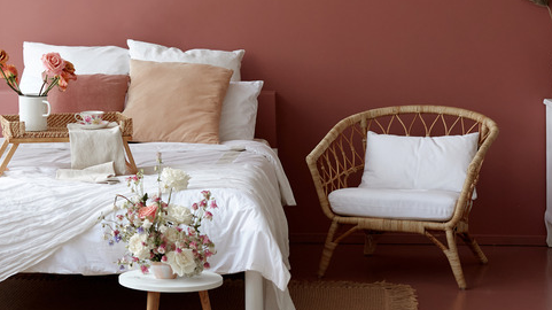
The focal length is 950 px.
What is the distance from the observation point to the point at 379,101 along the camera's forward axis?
17.8 ft

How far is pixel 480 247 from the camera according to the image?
534 centimetres

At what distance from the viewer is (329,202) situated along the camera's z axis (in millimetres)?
4633

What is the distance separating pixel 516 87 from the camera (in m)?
5.35

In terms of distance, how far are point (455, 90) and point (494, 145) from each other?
0.38 m

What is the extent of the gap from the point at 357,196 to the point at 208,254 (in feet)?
4.44

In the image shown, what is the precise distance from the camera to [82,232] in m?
3.49

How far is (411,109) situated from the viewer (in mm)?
5070

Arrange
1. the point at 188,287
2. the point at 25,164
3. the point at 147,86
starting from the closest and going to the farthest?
the point at 188,287 < the point at 25,164 < the point at 147,86

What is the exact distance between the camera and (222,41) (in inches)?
215

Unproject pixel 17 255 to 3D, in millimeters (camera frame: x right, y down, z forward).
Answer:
(-947, 368, 3536)

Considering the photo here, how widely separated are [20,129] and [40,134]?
9 cm

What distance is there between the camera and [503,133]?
5.39 meters

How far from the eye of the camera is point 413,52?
5380 mm

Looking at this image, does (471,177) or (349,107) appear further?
(349,107)

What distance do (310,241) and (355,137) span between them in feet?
2.15

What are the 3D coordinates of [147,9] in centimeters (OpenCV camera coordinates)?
(-73, -83, 545)

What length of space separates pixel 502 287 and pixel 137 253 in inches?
78.3

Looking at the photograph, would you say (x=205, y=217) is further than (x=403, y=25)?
No

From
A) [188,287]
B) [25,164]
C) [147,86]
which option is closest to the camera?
[188,287]

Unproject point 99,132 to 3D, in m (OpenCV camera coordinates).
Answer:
(-0.72, -0.09, 3.92)

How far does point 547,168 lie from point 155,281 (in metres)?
2.78
